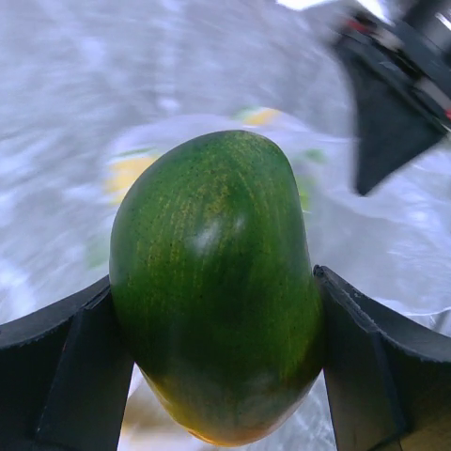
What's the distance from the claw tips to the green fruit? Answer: 0.058 m
